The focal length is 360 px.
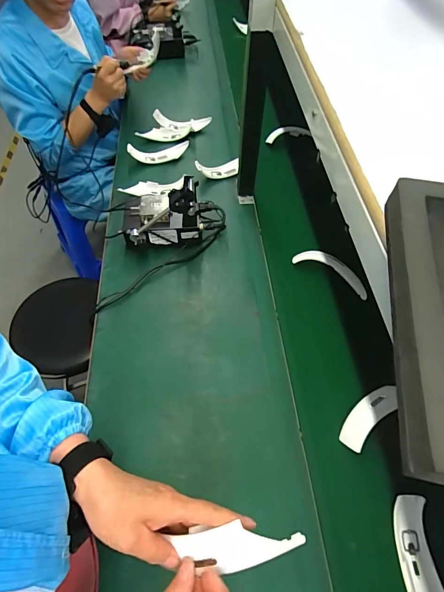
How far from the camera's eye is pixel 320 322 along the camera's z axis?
0.772 m

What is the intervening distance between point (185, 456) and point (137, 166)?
78.3 centimetres

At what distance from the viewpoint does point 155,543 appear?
330 millimetres

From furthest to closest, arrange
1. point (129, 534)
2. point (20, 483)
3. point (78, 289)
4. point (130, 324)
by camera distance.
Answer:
point (78, 289), point (130, 324), point (129, 534), point (20, 483)

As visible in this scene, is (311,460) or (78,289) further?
(78,289)

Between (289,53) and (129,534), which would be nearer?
(129,534)

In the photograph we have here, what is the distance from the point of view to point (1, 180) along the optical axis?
2.170 m

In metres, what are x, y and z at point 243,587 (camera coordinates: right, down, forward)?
(0.030, 0.409, 0.530)

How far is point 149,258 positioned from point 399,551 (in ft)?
2.297

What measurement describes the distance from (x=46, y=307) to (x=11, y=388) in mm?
747

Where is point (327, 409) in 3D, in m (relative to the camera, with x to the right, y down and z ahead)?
(0.196, 0.209, 0.680)

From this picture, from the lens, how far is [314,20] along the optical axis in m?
0.684

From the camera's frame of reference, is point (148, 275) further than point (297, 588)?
Yes

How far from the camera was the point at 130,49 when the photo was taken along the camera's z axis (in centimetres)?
101.0

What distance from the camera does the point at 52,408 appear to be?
0.351m

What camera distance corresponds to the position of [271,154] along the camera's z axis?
3.650 ft

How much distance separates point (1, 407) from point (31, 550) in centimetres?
14.0

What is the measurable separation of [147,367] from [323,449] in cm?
35.4

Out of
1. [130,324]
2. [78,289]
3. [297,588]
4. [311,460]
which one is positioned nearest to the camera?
[297,588]

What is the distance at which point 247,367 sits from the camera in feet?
2.288

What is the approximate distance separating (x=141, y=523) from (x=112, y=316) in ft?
1.648

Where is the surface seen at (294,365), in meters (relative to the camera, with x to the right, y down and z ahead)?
(0.151, 0.142, 0.754)

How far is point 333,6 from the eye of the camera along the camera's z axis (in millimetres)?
675
